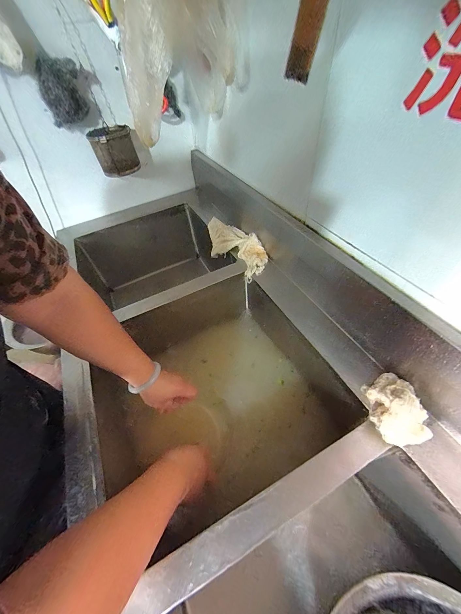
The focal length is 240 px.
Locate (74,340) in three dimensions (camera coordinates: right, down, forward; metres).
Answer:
(-0.240, 0.052, 0.367)

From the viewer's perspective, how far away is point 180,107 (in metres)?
0.741

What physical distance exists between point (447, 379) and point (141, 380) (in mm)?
470

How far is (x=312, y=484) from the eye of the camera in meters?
0.325

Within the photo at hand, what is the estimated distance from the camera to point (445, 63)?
21.2cm

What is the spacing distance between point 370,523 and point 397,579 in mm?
143

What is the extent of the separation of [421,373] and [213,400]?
1.358 ft

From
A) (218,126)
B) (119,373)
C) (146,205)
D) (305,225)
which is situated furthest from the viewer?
(146,205)

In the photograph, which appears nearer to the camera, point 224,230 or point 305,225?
point 305,225

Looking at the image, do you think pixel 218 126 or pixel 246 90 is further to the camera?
pixel 218 126

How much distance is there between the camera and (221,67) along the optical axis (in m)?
0.475

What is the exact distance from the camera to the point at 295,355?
560 millimetres

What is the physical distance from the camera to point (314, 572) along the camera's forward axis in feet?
1.401

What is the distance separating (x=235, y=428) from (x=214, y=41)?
763 millimetres

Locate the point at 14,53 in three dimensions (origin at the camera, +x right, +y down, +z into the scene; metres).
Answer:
(-0.451, -0.529, 0.497)

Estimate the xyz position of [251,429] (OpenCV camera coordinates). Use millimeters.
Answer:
(46, 265, 513)

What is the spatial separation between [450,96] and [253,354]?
528mm

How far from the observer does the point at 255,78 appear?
0.482 metres

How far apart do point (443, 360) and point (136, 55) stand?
69.6 centimetres

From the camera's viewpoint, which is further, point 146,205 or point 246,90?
point 146,205

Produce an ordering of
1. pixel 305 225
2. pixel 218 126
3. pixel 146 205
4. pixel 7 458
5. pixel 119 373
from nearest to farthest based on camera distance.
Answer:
pixel 7 458
pixel 119 373
pixel 305 225
pixel 218 126
pixel 146 205

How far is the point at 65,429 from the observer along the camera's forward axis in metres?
0.375

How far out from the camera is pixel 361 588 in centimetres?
32.4
